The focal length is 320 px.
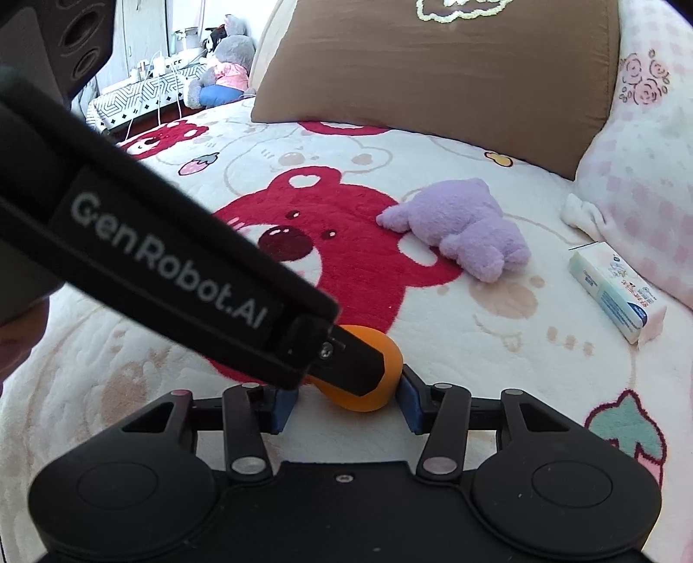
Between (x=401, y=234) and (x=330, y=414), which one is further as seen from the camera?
(x=401, y=234)

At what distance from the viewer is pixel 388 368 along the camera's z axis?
12.8 centimetres

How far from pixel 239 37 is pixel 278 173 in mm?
1040

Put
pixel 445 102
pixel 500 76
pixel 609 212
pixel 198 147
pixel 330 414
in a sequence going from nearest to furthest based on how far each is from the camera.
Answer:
pixel 330 414, pixel 609 212, pixel 500 76, pixel 445 102, pixel 198 147

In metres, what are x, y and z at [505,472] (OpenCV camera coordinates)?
(0.031, 0.033, 0.050)

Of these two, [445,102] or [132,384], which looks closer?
[132,384]

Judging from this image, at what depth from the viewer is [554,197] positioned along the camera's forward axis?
271 millimetres

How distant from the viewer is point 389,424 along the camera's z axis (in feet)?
0.467

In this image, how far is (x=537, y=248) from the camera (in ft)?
0.725

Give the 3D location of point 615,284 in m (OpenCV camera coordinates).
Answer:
(0.183, -0.011, 0.159)

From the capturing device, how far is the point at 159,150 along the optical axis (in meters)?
0.513

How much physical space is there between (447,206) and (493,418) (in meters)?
0.172

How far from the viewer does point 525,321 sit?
17.7 centimetres

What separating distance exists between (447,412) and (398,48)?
0.463 metres

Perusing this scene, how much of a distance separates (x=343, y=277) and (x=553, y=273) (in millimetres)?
155

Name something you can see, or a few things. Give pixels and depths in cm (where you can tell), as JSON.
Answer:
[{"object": "brown pillow", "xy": [433, 65], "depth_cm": 32.4}, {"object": "orange egg-shaped fruit", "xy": [390, 368]}, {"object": "purple plush toy", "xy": [468, 230], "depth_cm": 20.4}, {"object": "tissue packet", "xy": [615, 295], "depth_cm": 15.6}]

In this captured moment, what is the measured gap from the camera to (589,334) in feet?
0.525

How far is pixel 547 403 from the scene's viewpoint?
137 mm
